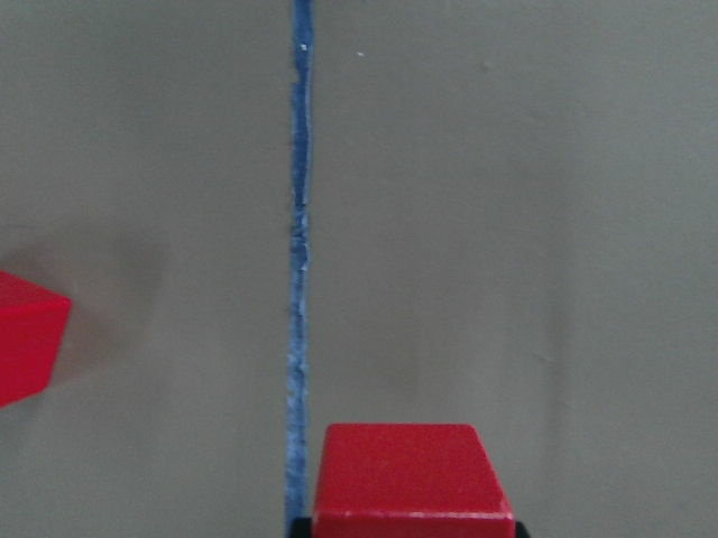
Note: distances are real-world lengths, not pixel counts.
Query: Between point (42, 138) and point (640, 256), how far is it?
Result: approximately 280 millimetres
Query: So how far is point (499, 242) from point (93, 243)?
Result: approximately 190 millimetres
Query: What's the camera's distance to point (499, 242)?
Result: approximately 226 millimetres
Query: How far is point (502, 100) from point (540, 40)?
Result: approximately 29 millimetres
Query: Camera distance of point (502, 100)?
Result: approximately 223 millimetres
